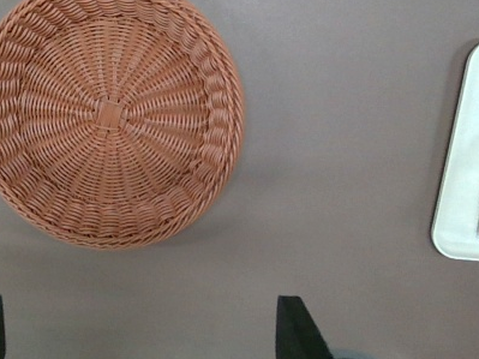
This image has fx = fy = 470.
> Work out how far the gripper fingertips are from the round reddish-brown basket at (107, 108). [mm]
392 millimeters
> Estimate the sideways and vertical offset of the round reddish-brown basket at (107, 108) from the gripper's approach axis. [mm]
67 millimeters to the left, 42 millimeters up
